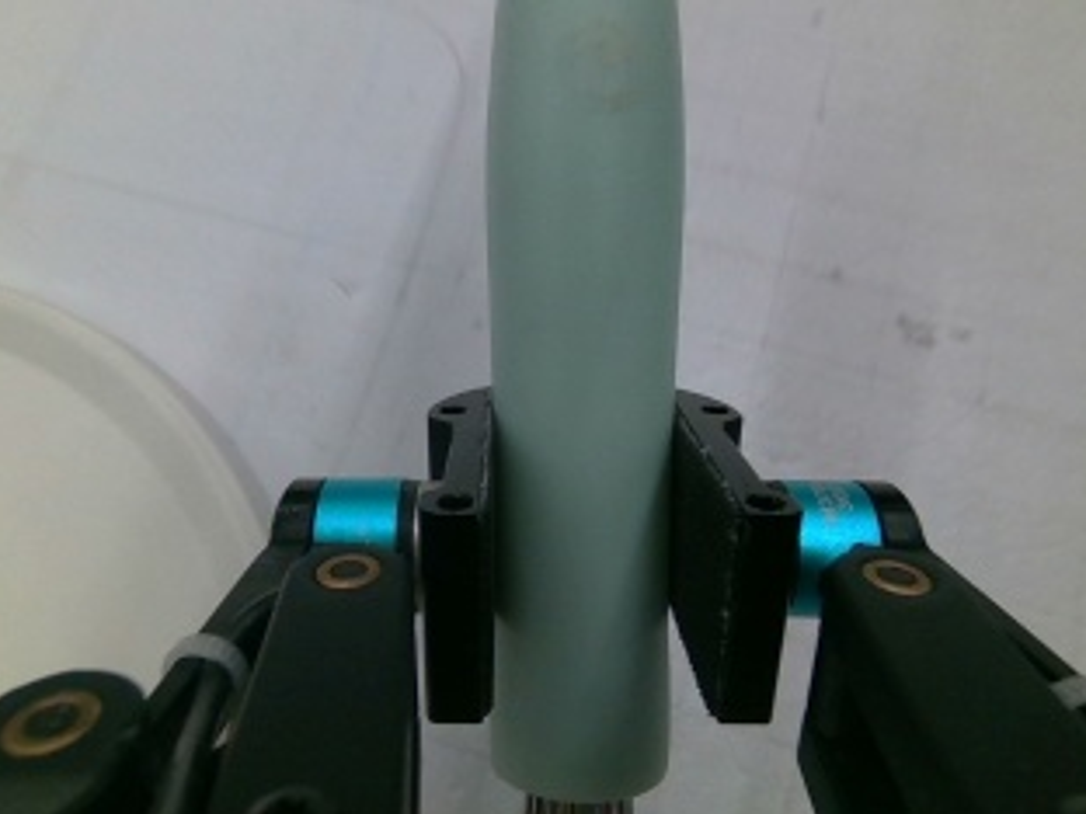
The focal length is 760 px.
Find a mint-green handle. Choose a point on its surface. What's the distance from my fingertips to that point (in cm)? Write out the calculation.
Where the fingertips would meet: at (574, 460), depth ≈ 11.2 cm
Mint-green handle: at (589, 92), depth ≈ 8.1 cm
Ahead = object depth − fingertip depth = 8.1 − 11.2 = -3.1 cm
Right of the fingertips ≈ -0.1 cm
Down from the fingertips ≈ -4.2 cm
Straight-line distance = √(ahead² + right² + down²) = √((-3.1)² + (-0.1)² + (-4.2)²) = 5.2 cm
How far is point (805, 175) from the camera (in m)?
0.171
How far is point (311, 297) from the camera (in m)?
0.166
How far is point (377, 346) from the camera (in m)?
0.162
